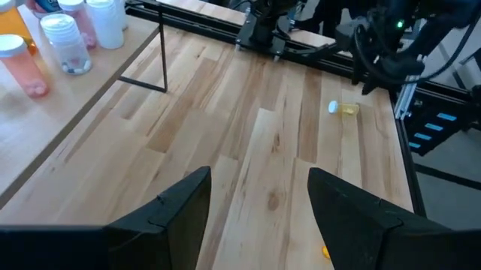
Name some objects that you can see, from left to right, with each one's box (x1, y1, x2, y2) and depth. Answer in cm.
1. pink bottle with white lid: [0, 34, 50, 98]; 22.9 cm
2. clear bottle with white lid: [41, 14, 92, 75]; 26.3 cm
3. clear bottle with white lid: [86, 0, 124, 50]; 30.6 cm
4. small yellow bottle: [328, 100, 359, 116]; 54.6 cm

